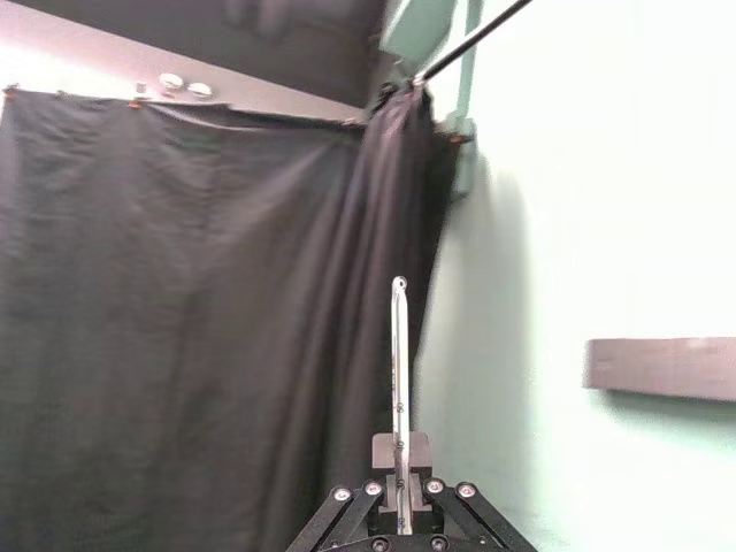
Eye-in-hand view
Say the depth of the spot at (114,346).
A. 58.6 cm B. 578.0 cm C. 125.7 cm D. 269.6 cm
C. 125.7 cm
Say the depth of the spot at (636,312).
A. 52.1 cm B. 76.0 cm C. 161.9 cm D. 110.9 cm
B. 76.0 cm
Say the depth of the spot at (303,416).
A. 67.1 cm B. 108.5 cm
B. 108.5 cm
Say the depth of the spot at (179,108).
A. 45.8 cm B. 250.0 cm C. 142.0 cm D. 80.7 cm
C. 142.0 cm
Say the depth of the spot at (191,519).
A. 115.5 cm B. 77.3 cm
A. 115.5 cm
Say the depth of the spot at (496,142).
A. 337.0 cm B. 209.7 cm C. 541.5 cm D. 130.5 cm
D. 130.5 cm
